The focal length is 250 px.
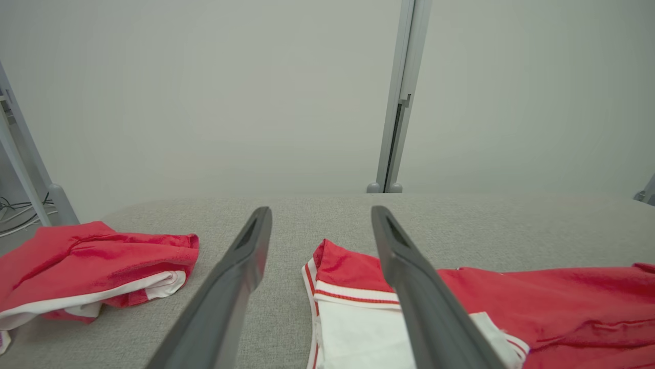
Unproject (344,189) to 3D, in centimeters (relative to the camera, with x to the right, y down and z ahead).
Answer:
(5.2, -2.3, 79.3)

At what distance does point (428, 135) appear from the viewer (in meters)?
0.734

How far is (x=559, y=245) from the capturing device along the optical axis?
0.322 metres

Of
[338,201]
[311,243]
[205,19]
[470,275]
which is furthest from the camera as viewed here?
[205,19]

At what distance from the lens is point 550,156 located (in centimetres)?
79.0

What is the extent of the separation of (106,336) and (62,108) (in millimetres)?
740

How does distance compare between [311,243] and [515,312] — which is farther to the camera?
[311,243]

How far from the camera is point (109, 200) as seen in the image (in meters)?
0.752

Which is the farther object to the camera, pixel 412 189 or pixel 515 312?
pixel 412 189

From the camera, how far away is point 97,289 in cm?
19.1

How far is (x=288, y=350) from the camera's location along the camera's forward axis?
19.5 cm

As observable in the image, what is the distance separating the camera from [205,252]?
0.293 m

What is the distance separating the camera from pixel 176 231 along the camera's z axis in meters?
0.332

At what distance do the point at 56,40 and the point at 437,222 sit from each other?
2.996 ft

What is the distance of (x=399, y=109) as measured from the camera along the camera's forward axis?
0.710 meters

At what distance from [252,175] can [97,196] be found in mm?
483

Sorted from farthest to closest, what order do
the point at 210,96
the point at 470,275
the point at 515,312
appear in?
the point at 210,96
the point at 470,275
the point at 515,312

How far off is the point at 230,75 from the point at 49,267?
1.785ft

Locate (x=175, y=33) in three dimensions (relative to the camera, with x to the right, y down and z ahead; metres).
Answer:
(-0.356, -0.381, 0.566)

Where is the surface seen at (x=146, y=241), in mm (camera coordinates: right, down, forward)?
(-193, 48, 261)

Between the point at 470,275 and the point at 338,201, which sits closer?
the point at 470,275

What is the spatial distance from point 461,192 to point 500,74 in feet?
1.182

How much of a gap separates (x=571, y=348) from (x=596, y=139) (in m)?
0.953
